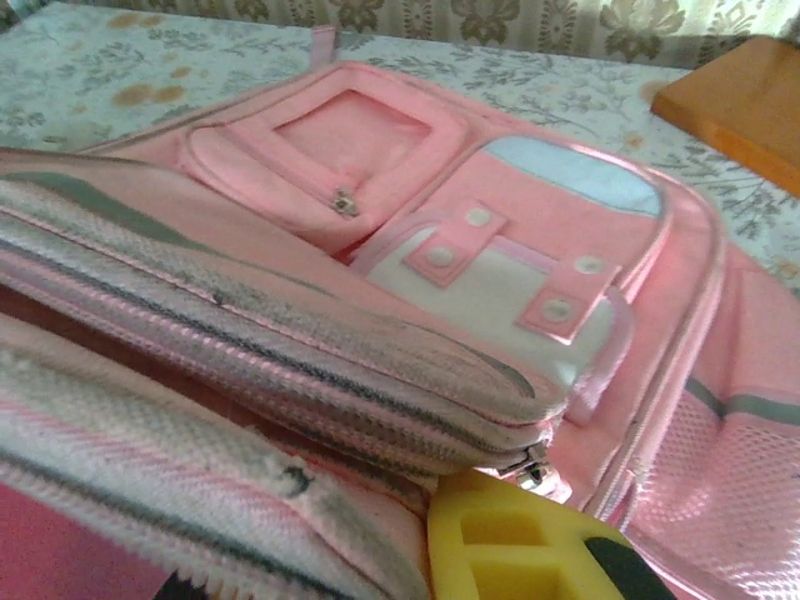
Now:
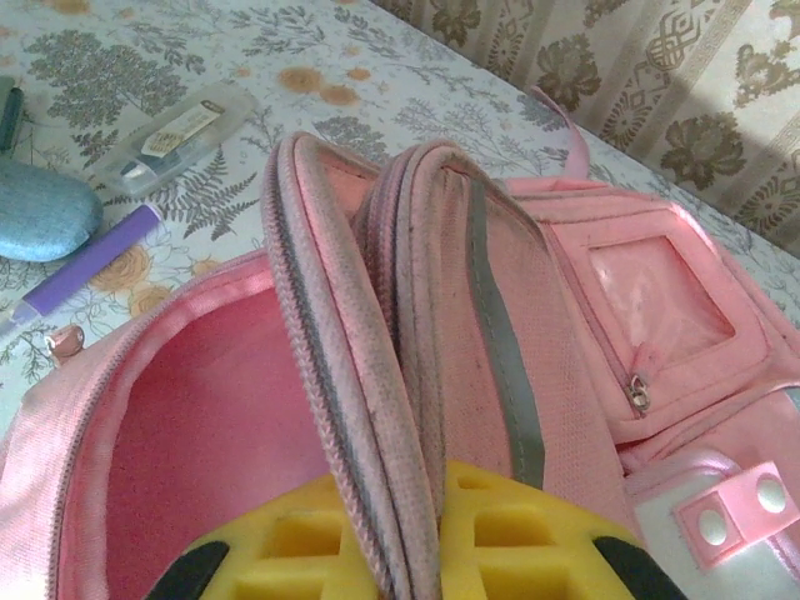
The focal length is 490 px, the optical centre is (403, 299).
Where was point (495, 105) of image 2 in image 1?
[305, 48]
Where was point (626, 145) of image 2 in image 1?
[429, 34]
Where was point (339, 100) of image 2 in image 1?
[169, 97]
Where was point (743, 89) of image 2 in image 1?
out of view
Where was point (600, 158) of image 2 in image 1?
[405, 51]
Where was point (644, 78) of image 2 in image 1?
out of view
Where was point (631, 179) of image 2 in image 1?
[436, 56]
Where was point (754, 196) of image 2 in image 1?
[542, 26]
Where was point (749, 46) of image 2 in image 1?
out of view
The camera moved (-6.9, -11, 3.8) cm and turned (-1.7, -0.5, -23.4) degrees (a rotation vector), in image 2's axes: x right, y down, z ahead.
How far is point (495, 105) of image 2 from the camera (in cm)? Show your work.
Match in image 1: (305, 48)
Lens distortion: small
Without the rotation = (305, 48) rotated by (1.7, 0.5, 23.4) degrees = (420, 12)
Shift in y = 12 − 105 = -93 px
Pixels from centre = 12 − 299 = -287 px
Depth = (focal length × move down − pixels from centre × move ahead) / shift = (490 × (-11) − (-287) × 3.8) / (-93) = (-5390 − (-1090.6)) / (-93) = -4299.4 / (-93) = 46.2 cm
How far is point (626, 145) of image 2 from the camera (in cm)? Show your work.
Match in image 1: (429, 34)
Lens distortion: small
Without the rotation = (429, 34) rotated by (1.7, 0.5, 23.4) degrees = (542, 49)
Shift in y = 49 − 145 = -96 px
Pixels from centre = 49 − 299 = -250 px
Depth = (focal length × move down − pixels from centre × move ahead) / shift = (490 × (-11) − (-250) × 3.8) / (-96) = (-5390 − (-950)) / (-96) = -4440 / (-96) = 46.2 cm
